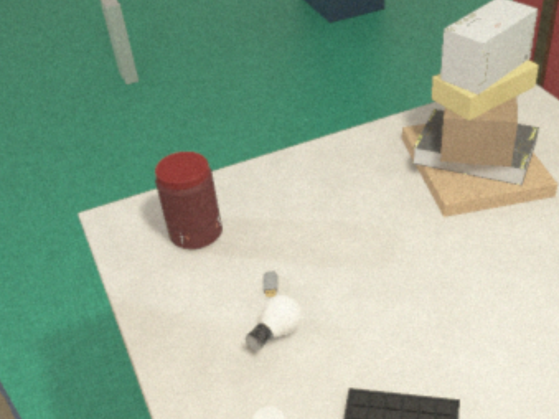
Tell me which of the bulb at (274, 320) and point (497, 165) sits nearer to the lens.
the bulb at (274, 320)
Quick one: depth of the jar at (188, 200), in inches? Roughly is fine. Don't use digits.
forty inches
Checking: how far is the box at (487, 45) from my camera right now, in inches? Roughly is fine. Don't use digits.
thirty-eight inches
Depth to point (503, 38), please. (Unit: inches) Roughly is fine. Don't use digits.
thirty-nine inches
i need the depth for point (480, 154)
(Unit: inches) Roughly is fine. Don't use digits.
forty-two inches
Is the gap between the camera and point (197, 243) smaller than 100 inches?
yes
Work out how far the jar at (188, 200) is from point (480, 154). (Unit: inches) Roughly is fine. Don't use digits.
seventeen inches
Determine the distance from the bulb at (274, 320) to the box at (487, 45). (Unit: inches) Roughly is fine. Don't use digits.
eighteen inches
